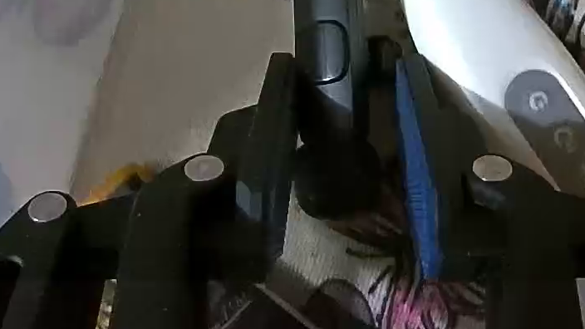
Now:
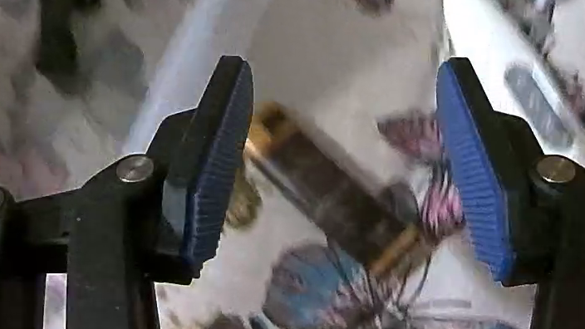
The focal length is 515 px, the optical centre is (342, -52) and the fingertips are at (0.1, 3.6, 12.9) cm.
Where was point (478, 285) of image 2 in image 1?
out of view
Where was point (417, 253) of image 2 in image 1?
out of view
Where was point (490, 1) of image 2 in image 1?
out of view
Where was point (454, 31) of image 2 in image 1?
[421, 17]
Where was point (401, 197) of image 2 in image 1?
[344, 301]
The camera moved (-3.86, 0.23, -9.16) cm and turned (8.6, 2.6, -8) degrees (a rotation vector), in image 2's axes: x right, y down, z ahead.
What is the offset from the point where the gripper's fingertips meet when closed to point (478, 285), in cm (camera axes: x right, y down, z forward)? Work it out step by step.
In image 1: out of view, so can't triangulate
Depth ~ 15.4 cm
Right of the camera ~ 5.0 cm
Down from the camera ~ 12.3 cm
From the fingertips = (right, down, depth) - fingertips = (5.0, 12.3, 15.4) - (0.1, 3.6, 12.9) = (4.9, 8.7, 2.5) cm
Between the fingers? no
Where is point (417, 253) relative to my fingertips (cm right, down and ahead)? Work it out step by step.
In image 1: out of view, so can't triangulate
Depth ~ 16.2 cm
Right of the camera ~ 2.7 cm
Down from the camera ~ 11.1 cm
From the fingertips = (right, down, depth) - fingertips = (2.7, 11.1, 16.2) - (0.1, 3.6, 12.9) = (2.6, 7.5, 3.3) cm
Between the fingers? no
